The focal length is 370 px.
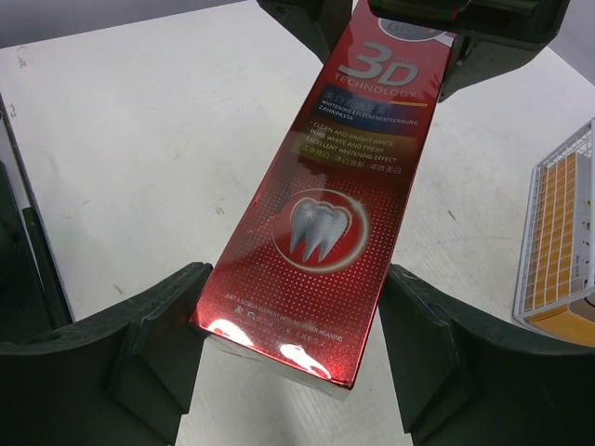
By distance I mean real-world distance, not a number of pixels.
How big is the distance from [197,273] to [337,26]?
0.127 m

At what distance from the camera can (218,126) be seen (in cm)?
38.4

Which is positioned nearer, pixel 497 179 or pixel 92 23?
pixel 497 179

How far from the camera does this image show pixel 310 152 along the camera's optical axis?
5.32 inches

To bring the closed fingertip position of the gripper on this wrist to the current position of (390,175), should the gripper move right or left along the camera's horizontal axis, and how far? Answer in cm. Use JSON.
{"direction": "right", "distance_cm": 3.6}

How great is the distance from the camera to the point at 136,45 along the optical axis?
426 mm

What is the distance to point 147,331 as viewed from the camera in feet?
0.294

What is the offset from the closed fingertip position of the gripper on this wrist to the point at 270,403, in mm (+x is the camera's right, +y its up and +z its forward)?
(-16, -114, 117)

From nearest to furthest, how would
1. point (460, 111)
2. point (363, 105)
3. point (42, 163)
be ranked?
1. point (363, 105)
2. point (42, 163)
3. point (460, 111)

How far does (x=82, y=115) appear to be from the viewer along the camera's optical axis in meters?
0.366

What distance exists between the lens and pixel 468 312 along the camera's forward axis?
0.091 m

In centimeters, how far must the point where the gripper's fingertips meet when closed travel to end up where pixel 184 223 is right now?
20.1

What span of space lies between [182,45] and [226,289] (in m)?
0.415

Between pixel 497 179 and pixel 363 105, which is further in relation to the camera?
pixel 497 179

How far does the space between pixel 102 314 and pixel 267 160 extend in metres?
0.293

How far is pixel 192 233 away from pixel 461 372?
27.6 centimetres

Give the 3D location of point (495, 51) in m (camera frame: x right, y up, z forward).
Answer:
(0.069, 0.059, 0.126)

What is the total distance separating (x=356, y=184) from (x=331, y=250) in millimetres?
26

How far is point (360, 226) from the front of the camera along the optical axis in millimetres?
120

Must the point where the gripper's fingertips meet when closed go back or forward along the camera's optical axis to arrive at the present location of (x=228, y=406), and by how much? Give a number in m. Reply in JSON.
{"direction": "forward", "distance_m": 0.112}

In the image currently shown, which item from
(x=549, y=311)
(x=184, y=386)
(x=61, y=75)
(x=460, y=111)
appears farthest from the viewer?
(x=460, y=111)

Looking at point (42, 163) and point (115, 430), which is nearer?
point (115, 430)

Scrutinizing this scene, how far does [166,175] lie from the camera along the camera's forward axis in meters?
0.347

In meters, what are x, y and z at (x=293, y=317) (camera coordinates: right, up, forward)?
(-0.001, -0.028, 0.106)

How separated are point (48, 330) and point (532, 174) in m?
0.493

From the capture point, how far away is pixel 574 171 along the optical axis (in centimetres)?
35.0

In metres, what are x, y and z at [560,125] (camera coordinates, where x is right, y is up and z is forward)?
(0.339, 0.123, 0.463)
